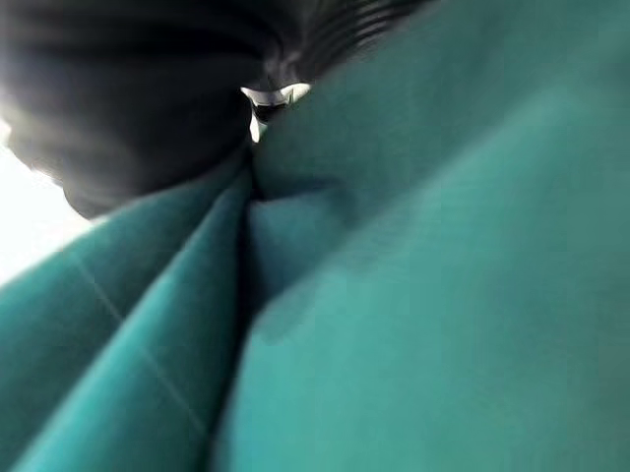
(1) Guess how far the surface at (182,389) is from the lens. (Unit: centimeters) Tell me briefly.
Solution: Maybe 5.7cm.
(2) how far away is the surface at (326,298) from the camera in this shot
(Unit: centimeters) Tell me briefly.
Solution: 6.3cm, roughly.
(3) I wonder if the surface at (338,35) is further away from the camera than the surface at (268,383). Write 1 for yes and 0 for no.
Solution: 1
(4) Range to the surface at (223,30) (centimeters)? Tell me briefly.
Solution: 6.5cm, roughly.
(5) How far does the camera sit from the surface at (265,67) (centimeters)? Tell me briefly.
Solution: Approximately 7.7cm.
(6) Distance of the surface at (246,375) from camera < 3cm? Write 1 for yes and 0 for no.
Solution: 0
